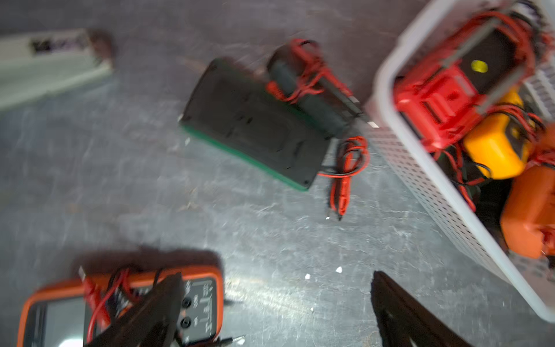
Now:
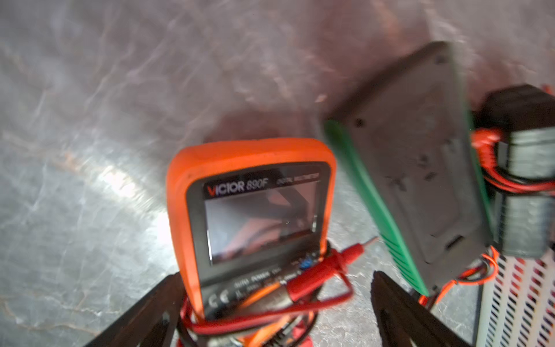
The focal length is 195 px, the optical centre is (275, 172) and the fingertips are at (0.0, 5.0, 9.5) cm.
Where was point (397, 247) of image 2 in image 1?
[266, 169]
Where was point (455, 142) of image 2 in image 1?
[252, 96]
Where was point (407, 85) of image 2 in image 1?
[204, 89]
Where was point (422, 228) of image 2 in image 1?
[268, 150]
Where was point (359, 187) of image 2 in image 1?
[216, 146]
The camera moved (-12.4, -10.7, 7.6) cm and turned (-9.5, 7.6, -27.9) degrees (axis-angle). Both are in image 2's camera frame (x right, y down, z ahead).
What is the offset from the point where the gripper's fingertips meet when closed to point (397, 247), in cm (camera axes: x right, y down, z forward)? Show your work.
Same point in image 1: (266, 169)
Lens distortion: small
Without the rotation = (266, 169) rotated by (9.5, -7.6, 27.9) degrees = (251, 127)
Disparity in x = 251 - 397 = -146 px
Pixels from centre = 251 - 275 = -24 px
Depth = (focal length * move right - pixels from centre * move ahead) / disparity = (195 * (-12.4) - (-24) * 7.6) / (-146) = (-2418 - (-182.4)) / (-146) = -2235.6 / (-146) = 15.3 cm
Right of the camera ≈ 9.6 cm
Down from the camera ≈ 5.6 cm
Offset = (right, down, depth) - fingertips = (9.6, 5.6, 15.3) - (0.0, 5.0, 9.5) = (9.6, 0.6, 5.8) cm
Between the fingers? no
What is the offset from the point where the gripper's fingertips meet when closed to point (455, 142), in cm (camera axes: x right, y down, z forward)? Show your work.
Same point in image 1: (252, 96)
Lens distortion: small
Without the rotation = (252, 96) rotated by (9.5, -7.6, 27.9) degrees = (274, 47)
Disparity in x = 274 - 455 = -181 px
Pixels from centre = 274 - 275 = -1 px
Depth = (focal length * move right - pixels from centre * move ahead) / disparity = (195 * (-12.4) - (-1) * 7.6) / (-181) = (-2418 - (-7.6)) / (-181) = -2410.4 / (-181) = 13.3 cm
Right of the camera = (x - centre x) * depth / focal length = (455 - 275) * 13.3 / 195 = 12.3 cm
Down from the camera = (y - centre y) * depth / focal length = (142 - 172) * 13.3 / 195 = -2.0 cm
Offset = (right, down, depth) - fingertips = (12.3, -2.0, 13.3) - (0.0, 5.0, 9.5) = (12.3, -7.0, 3.8) cm
Between the fingers? no
